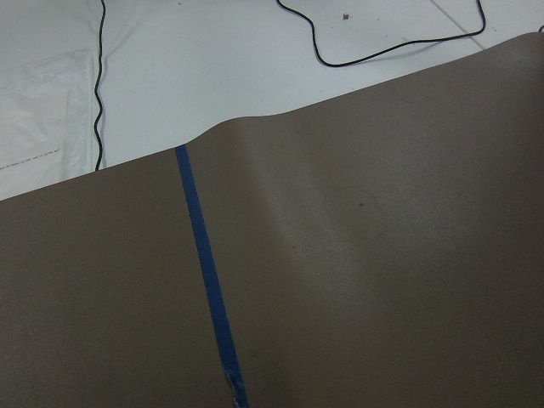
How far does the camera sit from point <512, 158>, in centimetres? 30.0 cm
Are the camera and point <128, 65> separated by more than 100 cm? nope
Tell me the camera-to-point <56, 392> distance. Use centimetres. 24.6 cm
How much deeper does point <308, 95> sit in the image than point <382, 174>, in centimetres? 21.8 cm
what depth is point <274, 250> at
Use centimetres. 28.2 cm
